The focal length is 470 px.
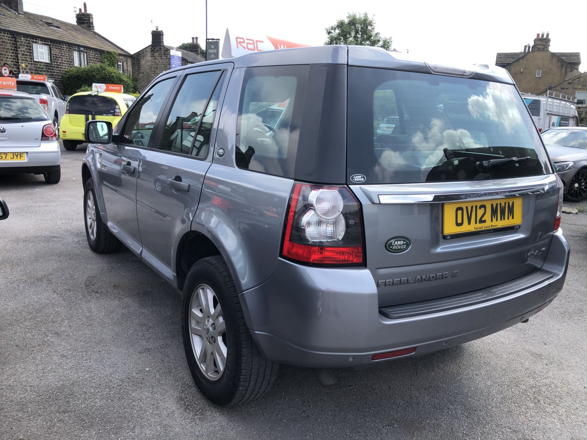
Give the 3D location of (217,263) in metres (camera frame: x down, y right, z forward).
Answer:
(0.22, -0.38, 2.33)

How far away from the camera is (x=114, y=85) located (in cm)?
2523

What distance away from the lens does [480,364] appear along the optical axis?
3.01 meters

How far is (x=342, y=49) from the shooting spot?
6.58 ft

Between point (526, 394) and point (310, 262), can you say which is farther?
point (526, 394)

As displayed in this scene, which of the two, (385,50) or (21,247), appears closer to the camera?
(385,50)

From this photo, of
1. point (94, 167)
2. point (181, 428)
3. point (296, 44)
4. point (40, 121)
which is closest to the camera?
point (181, 428)

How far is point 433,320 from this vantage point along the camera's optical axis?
79.1 inches

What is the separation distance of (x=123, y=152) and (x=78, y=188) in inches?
223

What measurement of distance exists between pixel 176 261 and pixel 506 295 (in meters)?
1.84

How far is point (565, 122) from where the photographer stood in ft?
80.6

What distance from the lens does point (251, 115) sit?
7.74 feet

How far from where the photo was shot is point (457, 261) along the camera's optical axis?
6.97ft

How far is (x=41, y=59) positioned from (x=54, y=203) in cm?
2936

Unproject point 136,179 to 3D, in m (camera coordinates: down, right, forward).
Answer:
(-0.29, -1.14, 3.38)

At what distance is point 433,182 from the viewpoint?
2051 millimetres

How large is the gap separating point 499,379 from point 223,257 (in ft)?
6.16

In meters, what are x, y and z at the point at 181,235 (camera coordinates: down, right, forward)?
(0.09, -0.64, 2.68)

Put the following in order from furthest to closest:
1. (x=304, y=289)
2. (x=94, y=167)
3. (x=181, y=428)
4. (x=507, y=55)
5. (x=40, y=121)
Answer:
(x=507, y=55) > (x=40, y=121) > (x=94, y=167) > (x=181, y=428) > (x=304, y=289)

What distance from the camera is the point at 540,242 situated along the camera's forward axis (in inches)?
98.2

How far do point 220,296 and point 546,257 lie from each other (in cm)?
179

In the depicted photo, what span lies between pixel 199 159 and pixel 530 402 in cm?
231

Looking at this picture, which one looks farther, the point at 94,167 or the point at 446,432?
the point at 94,167
